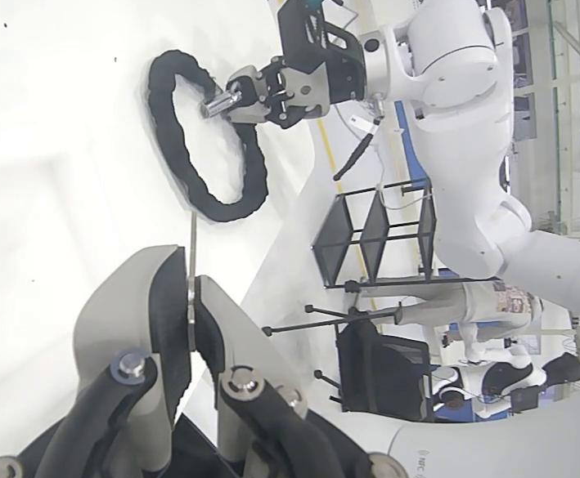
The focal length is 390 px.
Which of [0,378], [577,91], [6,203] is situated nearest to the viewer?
[0,378]

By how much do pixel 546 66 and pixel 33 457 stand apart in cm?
657.5

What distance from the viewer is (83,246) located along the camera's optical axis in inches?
10.79

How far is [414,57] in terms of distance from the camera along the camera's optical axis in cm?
45.7

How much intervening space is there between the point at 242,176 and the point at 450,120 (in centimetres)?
24.0

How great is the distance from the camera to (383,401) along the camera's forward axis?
1941 mm

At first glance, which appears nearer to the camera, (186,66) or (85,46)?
(85,46)

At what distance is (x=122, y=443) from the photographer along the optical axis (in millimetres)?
75

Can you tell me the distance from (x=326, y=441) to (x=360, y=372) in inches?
80.30

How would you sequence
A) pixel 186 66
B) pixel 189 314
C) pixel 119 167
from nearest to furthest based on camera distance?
pixel 189 314, pixel 119 167, pixel 186 66

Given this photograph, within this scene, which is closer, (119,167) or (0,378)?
(0,378)

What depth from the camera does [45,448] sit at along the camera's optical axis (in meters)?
0.07

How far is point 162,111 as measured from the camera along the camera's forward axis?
0.38m

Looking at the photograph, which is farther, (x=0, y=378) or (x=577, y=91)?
(x=577, y=91)

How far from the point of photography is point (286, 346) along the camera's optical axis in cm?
228.4

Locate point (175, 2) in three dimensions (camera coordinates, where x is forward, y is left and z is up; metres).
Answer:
(0.446, 0.128, 0.271)

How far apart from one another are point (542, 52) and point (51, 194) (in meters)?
6.44

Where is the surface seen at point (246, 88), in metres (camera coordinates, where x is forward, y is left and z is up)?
(0.481, 0.051, 0.179)

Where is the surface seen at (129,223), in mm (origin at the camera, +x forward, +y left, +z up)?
(332, 141, 15)

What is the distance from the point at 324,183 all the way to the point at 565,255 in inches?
103.40

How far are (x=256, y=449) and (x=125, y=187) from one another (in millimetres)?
306

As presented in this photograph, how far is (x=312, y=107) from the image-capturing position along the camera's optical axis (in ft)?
1.57

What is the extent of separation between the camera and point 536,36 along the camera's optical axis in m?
5.40
